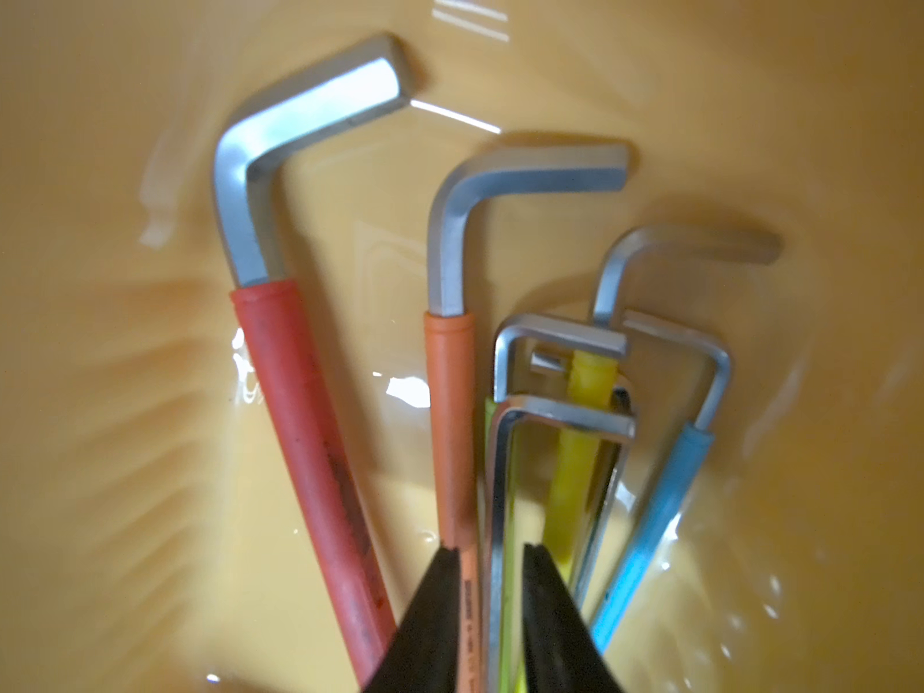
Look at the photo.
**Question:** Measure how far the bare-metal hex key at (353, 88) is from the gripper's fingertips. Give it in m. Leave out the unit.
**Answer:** 0.100

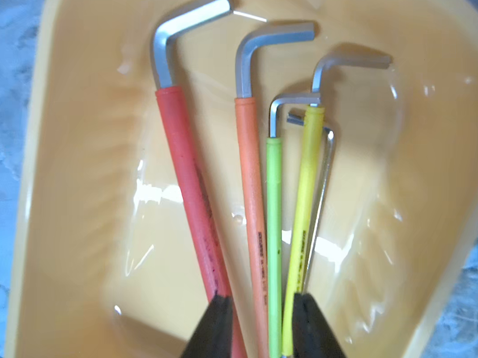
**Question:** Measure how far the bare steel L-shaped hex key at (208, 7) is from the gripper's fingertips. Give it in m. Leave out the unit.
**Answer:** 0.123

